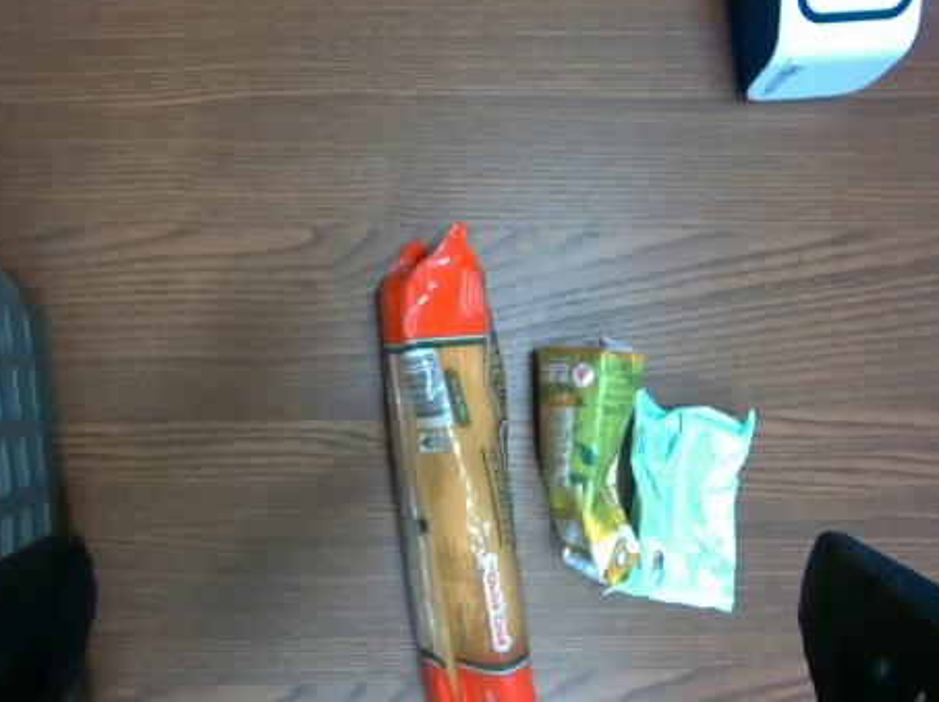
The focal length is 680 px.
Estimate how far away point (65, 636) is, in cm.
8.8
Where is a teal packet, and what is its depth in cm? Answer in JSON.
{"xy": [689, 442], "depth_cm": 40.9}
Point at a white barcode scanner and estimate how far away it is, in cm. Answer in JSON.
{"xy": [828, 9], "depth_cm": 39.5}
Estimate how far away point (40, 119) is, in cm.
42.4
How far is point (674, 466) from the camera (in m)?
0.407
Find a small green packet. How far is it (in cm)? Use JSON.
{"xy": [591, 373], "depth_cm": 37.8}
